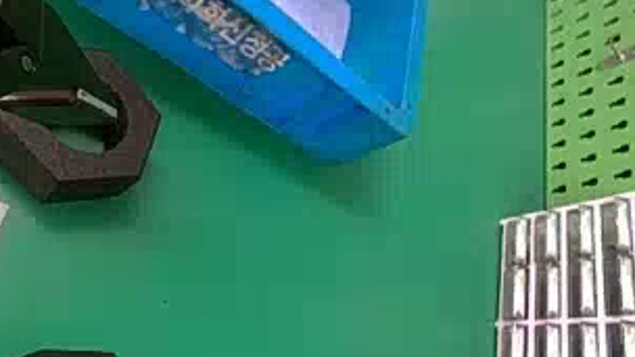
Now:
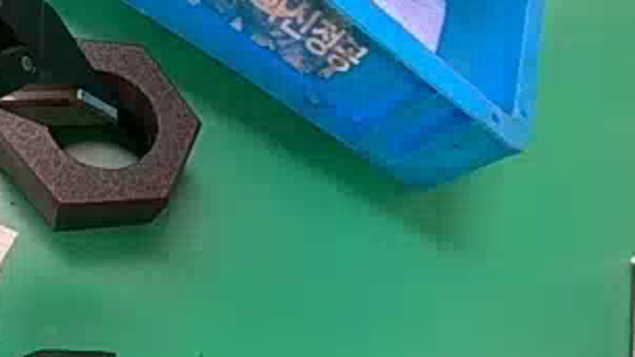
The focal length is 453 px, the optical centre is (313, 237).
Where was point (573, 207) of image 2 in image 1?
[454, 180]
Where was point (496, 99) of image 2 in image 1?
[387, 95]
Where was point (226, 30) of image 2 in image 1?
[172, 32]
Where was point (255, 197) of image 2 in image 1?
[201, 173]
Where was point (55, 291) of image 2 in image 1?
[44, 252]
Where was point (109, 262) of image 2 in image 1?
[86, 228]
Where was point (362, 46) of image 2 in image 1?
[286, 53]
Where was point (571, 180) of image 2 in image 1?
[453, 157]
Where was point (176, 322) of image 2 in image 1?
[143, 276]
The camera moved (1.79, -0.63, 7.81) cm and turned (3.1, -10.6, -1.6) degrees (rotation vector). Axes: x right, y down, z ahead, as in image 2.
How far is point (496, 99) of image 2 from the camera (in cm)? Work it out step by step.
In image 1: (387, 95)
Lens distortion: small
Corrected for the turn = (387, 95) rotated by (-3.1, 10.6, 1.6) degrees = (479, 119)
Disparity in y = 119 - 99 = 20 px
Pixels from centre = 119 - 237 = -118 px
Depth = (focal length * move down - pixels from centre * move ahead) / disparity = (453 * (-0.63) - (-118) * 7.81) / 20 = (-285.39 - (-921.58)) / 20 = 636.19 / 20 = 31.8 cm
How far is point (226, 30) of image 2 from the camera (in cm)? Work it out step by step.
In image 1: (172, 32)
Lens distortion: small
Corrected for the turn = (172, 32) rotated by (-3.1, 10.6, 1.6) degrees = (267, 65)
Disparity in x = 267 - 226 = 41 px
Pixels from centre = 267 - 313 = -46 px
Depth = (focal length * move right - pixels from centre * move ahead) / disparity = (453 * 1.79 - (-46) * 7.81) / 41 = (810.87 - (-359.26)) / 41 = 1170.13 / 41 = 28.5 cm
